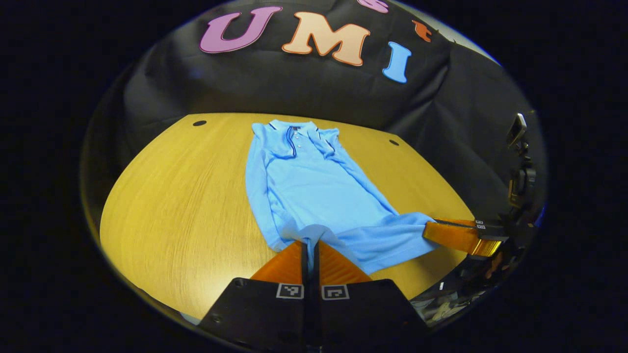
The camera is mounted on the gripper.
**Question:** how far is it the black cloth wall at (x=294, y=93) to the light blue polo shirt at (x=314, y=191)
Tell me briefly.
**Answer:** Somewhere around 18.9 inches.

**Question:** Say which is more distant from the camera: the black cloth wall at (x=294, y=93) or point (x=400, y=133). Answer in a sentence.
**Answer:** My answer is point (x=400, y=133).

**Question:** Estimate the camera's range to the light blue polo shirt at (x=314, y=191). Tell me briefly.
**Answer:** Roughly 11.3 inches.

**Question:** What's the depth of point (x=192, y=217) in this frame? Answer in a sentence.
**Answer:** I'd estimate 7.1 inches.

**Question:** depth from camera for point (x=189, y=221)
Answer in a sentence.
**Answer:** I'd say 6.8 inches.

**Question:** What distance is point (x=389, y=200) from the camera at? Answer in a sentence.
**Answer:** Point (x=389, y=200) sits about 12.2 inches away.

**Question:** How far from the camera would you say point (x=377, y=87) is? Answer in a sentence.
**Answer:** It's roughly 21.6 inches from the lens.

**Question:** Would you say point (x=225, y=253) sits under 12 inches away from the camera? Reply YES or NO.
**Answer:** YES

